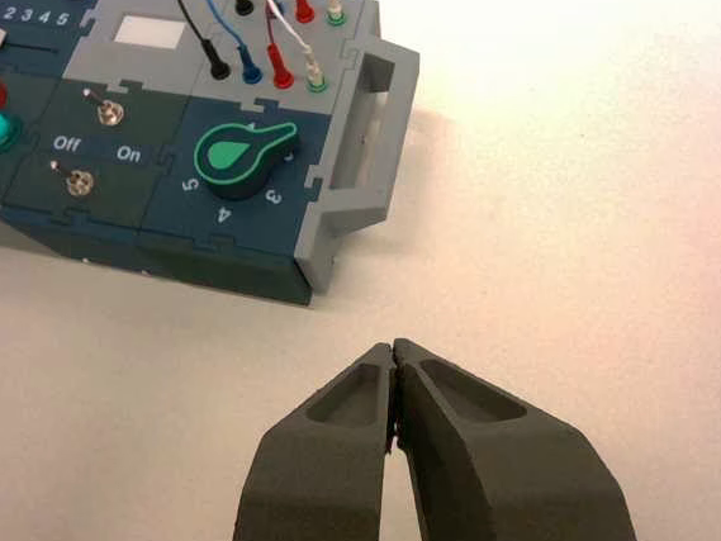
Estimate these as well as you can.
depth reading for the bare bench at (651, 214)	39.5 cm.
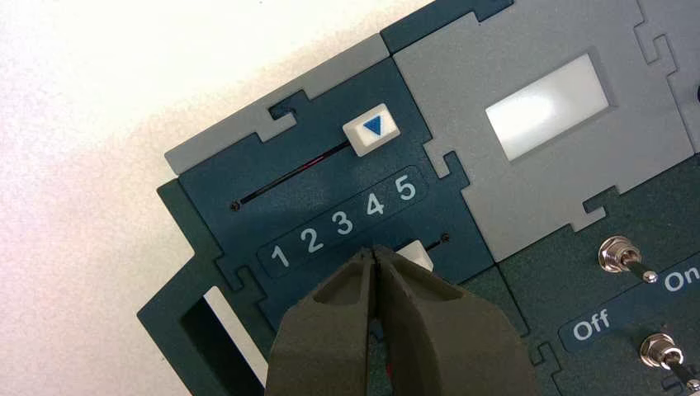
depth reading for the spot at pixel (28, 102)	21.8 cm.
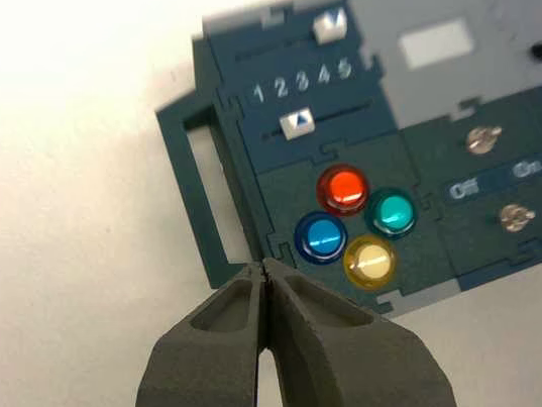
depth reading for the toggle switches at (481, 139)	29.6 cm.
